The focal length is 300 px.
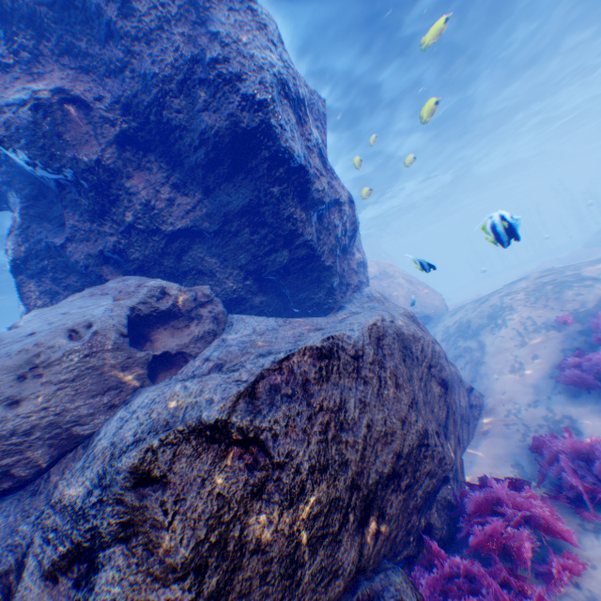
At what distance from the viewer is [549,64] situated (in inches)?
747

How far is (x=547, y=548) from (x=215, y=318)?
5.30 m

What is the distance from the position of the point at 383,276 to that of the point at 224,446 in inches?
637

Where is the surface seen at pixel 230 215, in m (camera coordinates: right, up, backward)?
(-1.30, 1.57, -5.56)

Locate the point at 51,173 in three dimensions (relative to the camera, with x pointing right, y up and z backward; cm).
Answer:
(-375, 191, -452)

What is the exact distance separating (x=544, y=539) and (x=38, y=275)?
8.52 meters

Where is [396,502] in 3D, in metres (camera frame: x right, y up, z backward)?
(0.91, -1.91, -2.84)

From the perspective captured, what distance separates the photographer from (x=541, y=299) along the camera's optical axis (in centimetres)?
840

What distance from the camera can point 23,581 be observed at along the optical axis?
1888 mm

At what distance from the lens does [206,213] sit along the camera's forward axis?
551 centimetres

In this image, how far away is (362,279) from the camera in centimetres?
954

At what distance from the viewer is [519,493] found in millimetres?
3896

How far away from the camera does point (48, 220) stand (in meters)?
5.12

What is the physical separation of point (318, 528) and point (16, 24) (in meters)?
7.33

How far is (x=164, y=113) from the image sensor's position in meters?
4.71

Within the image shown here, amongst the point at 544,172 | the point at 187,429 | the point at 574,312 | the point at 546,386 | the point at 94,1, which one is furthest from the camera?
the point at 544,172

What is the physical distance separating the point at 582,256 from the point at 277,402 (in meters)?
31.0

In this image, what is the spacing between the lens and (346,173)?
21578 millimetres

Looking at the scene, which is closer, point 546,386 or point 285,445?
point 285,445

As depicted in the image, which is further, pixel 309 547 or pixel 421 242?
pixel 421 242

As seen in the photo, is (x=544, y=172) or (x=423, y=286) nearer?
(x=423, y=286)

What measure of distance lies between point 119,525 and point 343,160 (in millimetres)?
21017

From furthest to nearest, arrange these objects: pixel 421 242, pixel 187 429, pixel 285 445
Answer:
pixel 421 242 → pixel 285 445 → pixel 187 429
